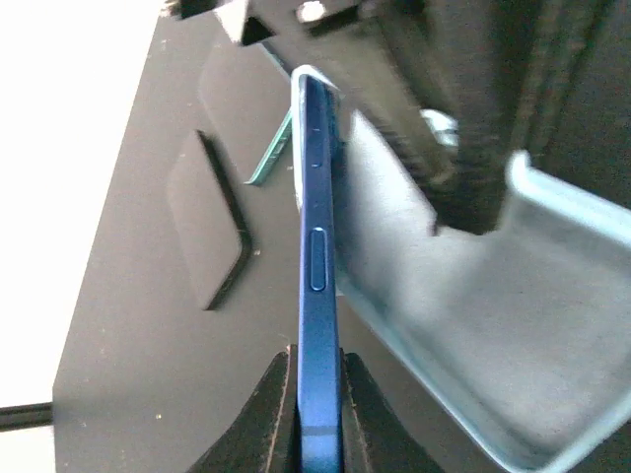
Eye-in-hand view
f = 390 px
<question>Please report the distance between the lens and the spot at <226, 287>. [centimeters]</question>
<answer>26cm.</answer>
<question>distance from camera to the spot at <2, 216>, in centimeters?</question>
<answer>It's 53cm away.</answer>
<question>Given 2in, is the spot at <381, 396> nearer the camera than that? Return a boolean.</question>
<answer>false</answer>
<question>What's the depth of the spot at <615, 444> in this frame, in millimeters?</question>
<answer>100mm or so.</answer>
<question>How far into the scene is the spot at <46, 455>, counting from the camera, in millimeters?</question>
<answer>Roughly 644mm.</answer>
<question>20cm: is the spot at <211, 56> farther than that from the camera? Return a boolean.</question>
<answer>true</answer>
